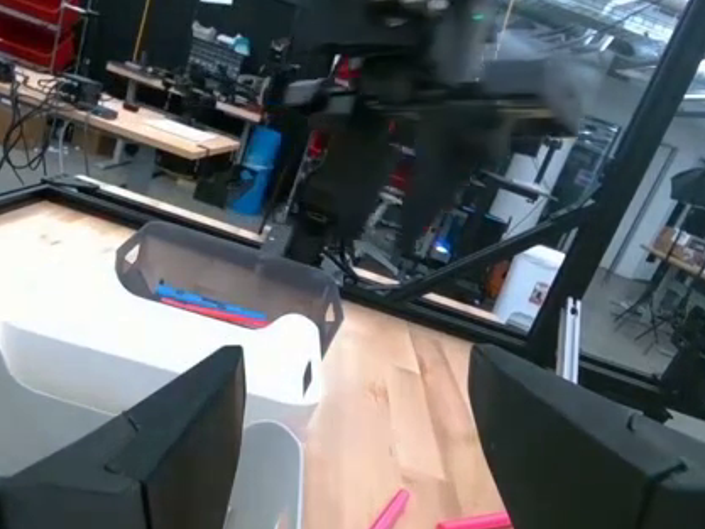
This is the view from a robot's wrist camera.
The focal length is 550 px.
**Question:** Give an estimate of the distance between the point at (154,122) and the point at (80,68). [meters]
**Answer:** about 3.209 meters

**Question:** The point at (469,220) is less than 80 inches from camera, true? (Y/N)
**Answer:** N

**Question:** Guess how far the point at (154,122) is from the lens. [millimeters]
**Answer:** about 2136 millimeters

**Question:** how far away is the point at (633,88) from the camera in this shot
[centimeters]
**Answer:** about 498.1 centimeters

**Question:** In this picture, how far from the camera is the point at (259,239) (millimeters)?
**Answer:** about 837 millimeters

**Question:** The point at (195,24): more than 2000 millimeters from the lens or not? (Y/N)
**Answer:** Y

